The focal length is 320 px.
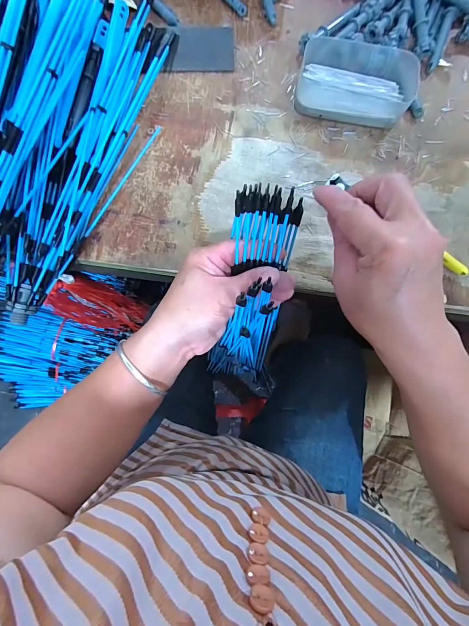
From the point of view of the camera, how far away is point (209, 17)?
0.371 m

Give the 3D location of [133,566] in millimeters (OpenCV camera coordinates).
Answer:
(-50, 124, 156)

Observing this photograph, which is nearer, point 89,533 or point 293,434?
point 89,533

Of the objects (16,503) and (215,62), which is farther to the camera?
(215,62)

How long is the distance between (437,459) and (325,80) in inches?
14.90

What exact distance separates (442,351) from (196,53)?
38.1cm

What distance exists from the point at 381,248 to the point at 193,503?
19.2 cm

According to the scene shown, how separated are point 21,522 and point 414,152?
49.6 cm

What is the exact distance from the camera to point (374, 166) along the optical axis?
34.6 centimetres

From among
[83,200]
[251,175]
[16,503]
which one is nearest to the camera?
[16,503]

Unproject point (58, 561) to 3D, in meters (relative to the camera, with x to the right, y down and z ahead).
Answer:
(-0.093, 0.132, 0.169)

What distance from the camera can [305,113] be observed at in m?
0.350

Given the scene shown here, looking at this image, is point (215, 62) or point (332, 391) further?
point (332, 391)

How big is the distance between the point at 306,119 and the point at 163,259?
22.2 centimetres

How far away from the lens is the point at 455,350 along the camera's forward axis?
0.208 m

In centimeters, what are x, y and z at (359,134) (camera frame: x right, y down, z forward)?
(13.9, -19.8, 35.2)

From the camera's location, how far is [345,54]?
34.9 centimetres

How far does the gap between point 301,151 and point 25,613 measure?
1.329ft

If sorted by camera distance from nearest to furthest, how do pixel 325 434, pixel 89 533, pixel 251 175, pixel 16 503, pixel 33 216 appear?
pixel 89 533
pixel 16 503
pixel 33 216
pixel 251 175
pixel 325 434

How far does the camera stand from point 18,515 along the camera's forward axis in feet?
0.744

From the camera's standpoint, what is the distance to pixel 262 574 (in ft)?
0.536

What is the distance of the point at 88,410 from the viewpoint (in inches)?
9.82

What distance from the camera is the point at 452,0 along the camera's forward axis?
35.8 centimetres
